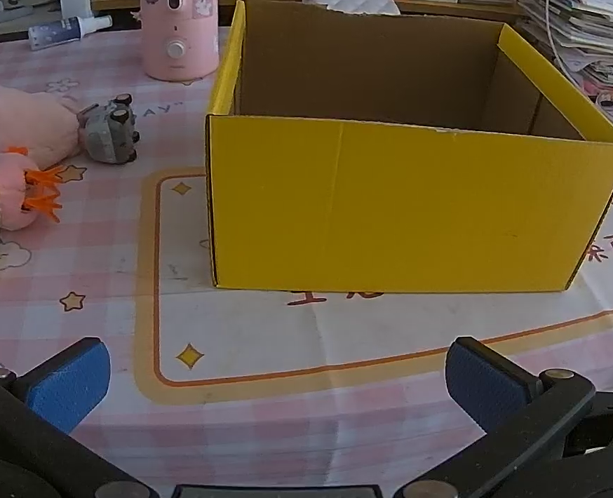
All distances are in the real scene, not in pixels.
Prompt: What distance is there between the point at (64, 67) and the point at (338, 465)? A rough figure will do.
Response: 536 mm

Prompt: Report the depth value at the point at (233, 66). A rough figure will do.
Response: 322 mm

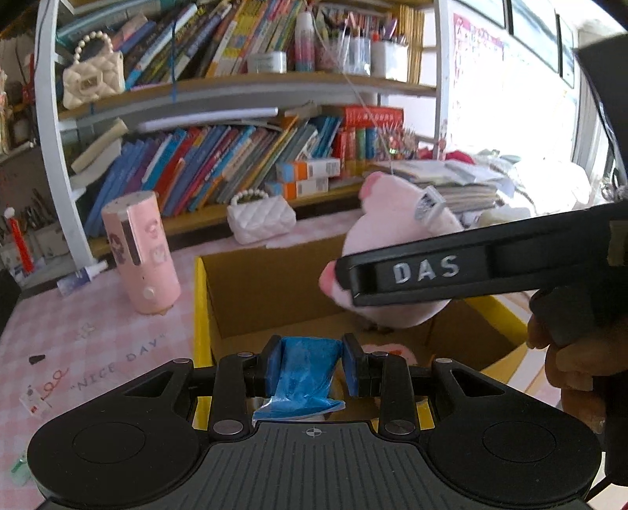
Prompt: What distance is there between the point at (530, 171) and the point at (463, 399)? A rough figure will do.
Response: 1794 mm

Prompt: Report the depth value at the point at (463, 399). A rough figure will do.
Response: 67 mm

